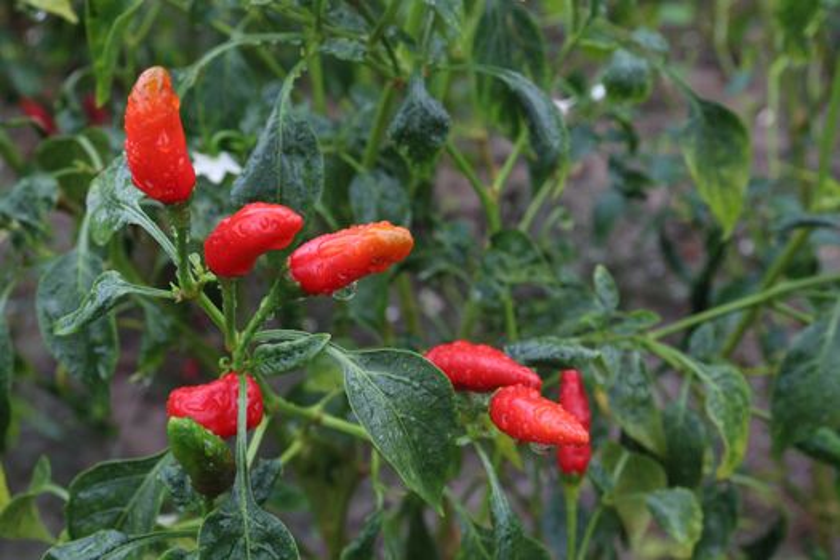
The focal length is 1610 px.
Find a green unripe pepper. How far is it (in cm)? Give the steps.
Pixel: (202, 456)
Edge pixels: (172, 418), (226, 488)
Size in the image = sqrt((226 - 172)^2 + (488 - 418)^2) = 88 px
True size: about 2.4 cm
Depth = focal length * true size / size in the image = 1610 * 2.4 / 88 = 43.9 cm
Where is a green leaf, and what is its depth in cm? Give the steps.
Pixel: (405, 415)
Edge pixels: (370, 352), (439, 509)
Size in the image = sqrt((439 - 370)^2 + (509 - 352)^2) = 171 px
True size: about 4.8 cm
Depth = focal length * true size / size in the image = 1610 * 4.8 / 171 = 45.2 cm
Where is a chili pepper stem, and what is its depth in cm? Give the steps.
Pixel: (183, 247)
Edge pixels: (178, 205), (186, 298)
Size in the image = sqrt((186 - 178)^2 + (298 - 205)^2) = 93 px
True size: about 2.5 cm
Depth = focal length * true size / size in the image = 1610 * 2.5 / 93 = 43.3 cm
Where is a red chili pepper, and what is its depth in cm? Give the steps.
Pixel: (157, 140)
Edge pixels: (146, 71), (168, 204)
Size in the image = sqrt((168 - 146)^2 + (204 - 71)^2) = 135 px
True size: about 3.6 cm
Depth = focal length * true size / size in the image = 1610 * 3.6 / 135 = 42.9 cm
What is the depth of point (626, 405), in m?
0.599
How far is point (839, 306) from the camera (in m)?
0.618
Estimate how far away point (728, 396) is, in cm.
58.1
